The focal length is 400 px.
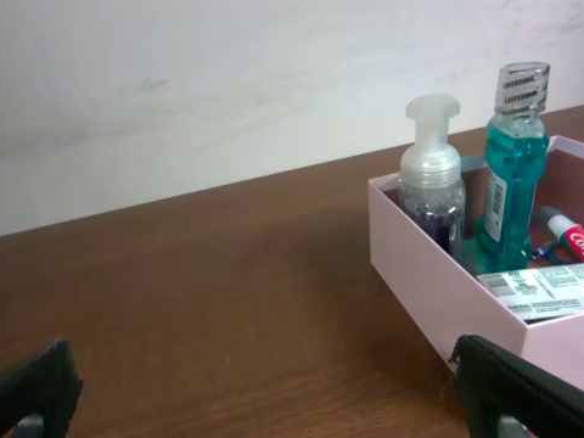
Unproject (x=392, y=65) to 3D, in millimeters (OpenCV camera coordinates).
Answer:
(151, -234, 607)

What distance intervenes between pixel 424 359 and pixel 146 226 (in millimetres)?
398

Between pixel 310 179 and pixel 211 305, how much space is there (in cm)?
28.4

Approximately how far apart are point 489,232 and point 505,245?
1.7 centimetres

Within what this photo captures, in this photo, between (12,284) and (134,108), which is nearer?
(12,284)

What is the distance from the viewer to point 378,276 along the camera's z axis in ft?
1.26

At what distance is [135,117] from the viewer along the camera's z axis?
55.8cm

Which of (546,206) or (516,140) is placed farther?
(546,206)

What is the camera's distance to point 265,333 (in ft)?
1.12

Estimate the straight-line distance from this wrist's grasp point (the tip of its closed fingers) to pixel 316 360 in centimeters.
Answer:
22.8

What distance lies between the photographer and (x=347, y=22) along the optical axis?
0.56m

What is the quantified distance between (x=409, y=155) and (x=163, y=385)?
10.32 inches

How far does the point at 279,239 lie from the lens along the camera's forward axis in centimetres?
46.8

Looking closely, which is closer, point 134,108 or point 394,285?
point 394,285

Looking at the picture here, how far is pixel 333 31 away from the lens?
56.6cm

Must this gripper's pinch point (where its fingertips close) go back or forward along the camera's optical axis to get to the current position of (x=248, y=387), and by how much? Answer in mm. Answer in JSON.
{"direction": "forward", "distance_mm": 200}

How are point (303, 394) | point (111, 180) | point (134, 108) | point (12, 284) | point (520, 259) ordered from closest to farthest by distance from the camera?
point (303, 394)
point (520, 259)
point (12, 284)
point (134, 108)
point (111, 180)

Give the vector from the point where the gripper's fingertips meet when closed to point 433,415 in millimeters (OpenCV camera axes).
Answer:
(98, 94, 165)

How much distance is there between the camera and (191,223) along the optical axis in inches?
20.97

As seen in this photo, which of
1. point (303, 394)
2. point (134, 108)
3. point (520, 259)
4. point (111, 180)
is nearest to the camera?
point (303, 394)

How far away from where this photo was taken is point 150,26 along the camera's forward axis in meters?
0.51

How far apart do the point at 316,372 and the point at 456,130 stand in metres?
0.53

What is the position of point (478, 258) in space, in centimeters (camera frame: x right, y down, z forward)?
(17.2, 3.7, 37.5)

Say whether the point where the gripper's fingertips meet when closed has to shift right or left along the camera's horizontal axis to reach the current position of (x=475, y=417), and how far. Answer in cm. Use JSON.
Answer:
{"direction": "right", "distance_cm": 4.7}

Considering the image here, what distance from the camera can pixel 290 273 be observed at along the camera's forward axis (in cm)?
40.9

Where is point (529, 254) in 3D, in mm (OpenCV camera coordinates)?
(200, 30, 343)

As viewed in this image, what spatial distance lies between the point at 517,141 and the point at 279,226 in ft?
0.89
